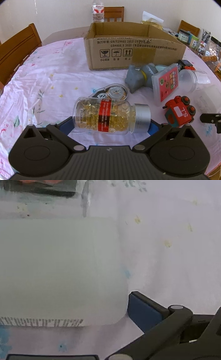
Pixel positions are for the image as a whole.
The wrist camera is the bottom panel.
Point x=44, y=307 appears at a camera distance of 11.2 centimetres.
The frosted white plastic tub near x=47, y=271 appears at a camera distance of 11.5 centimetres.
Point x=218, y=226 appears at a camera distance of 22.4 centimetres.
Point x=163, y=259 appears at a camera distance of 18.8 centimetres.
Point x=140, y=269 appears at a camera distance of 17.9 centimetres.
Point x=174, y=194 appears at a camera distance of 22.9 centimetres.
